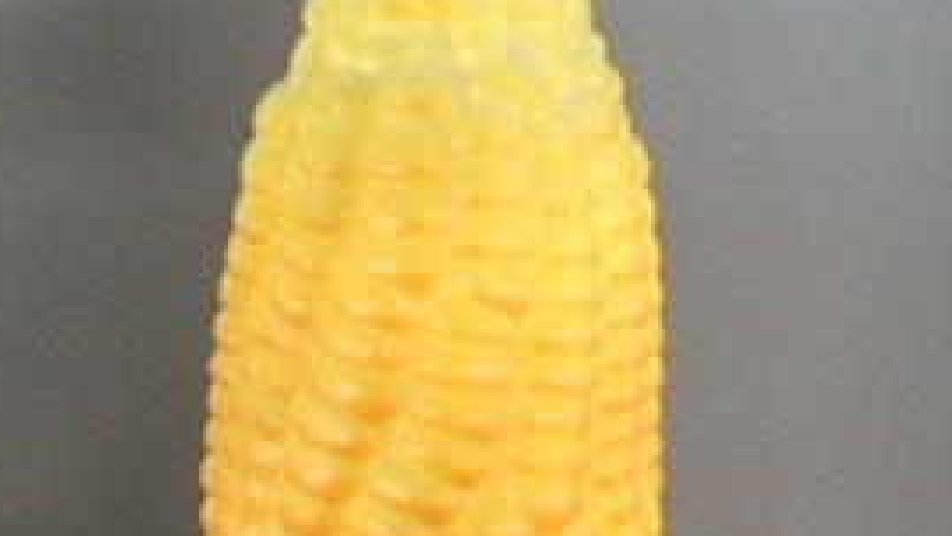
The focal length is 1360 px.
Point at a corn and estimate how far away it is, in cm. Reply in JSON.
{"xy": [432, 439], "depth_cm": 11.2}
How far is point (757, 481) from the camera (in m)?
0.300
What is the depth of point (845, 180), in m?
0.278
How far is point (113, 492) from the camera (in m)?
0.302
